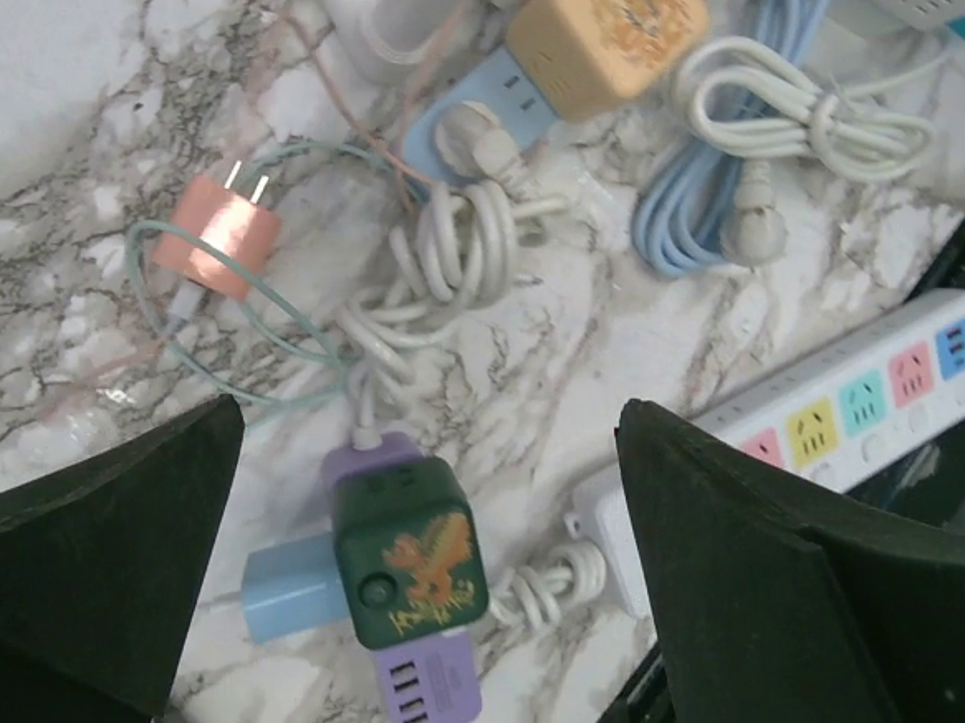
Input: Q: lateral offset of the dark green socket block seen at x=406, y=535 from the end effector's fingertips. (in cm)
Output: Something like 1.5 cm left.
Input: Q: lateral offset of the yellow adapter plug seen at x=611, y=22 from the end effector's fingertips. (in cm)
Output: Something like 6.6 cm right.
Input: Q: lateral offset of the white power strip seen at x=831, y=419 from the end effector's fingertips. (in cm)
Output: Something like 22.8 cm right.
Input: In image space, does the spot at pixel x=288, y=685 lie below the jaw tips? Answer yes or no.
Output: Yes.
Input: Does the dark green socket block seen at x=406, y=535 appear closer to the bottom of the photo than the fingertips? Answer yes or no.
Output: Yes.
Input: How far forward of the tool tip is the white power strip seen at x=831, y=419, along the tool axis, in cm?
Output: Something like 12.6 cm.
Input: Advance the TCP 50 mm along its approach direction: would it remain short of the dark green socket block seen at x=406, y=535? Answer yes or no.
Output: No
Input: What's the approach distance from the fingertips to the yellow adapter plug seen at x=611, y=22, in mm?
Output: 176 mm ahead.
